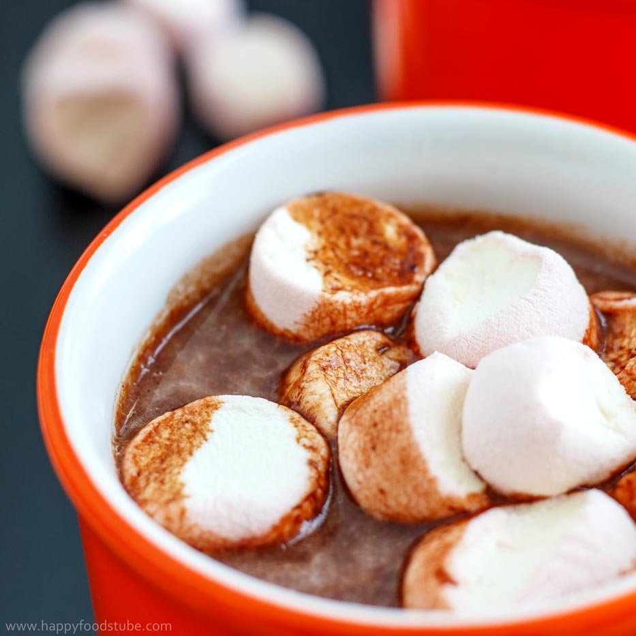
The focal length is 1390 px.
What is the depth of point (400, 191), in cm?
18.8
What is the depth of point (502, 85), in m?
0.213
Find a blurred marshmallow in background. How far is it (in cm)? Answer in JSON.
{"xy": [253, 77], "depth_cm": 26.9}
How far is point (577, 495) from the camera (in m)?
0.150
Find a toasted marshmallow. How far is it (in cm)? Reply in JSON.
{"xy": [230, 473], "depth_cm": 15.4}
